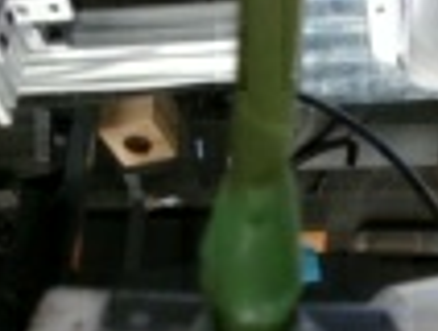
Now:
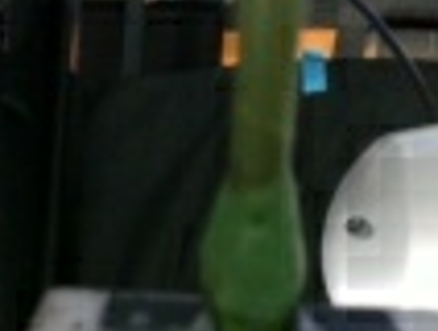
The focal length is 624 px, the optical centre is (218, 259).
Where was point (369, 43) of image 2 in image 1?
[357, 240]
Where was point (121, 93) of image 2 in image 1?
[120, 286]
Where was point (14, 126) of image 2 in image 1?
[11, 319]
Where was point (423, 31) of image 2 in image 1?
[406, 233]
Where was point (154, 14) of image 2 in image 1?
[155, 220]
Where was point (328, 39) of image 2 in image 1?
[318, 240]
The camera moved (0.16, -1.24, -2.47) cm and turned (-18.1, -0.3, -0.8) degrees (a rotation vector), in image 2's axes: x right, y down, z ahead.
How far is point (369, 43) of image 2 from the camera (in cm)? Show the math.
Same point in image 1: (357, 240)
Lens distortion: small
Corrected for the turn = (357, 240) rotated by (18.1, 0.3, 0.8) degrees = (371, 36)
Shift in y = 36 - 43 = -7 px, too small to triangulate
Depth: about 202.1 cm
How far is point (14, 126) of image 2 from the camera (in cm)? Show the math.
Same point in image 1: (11, 319)
Lens distortion: small
Corrected for the turn = (11, 319) rotated by (18.1, 0.3, 0.8) degrees = (11, 117)
Shift in y = 117 - 126 = -9 px, too small to triangulate
Depth: about 97.9 cm
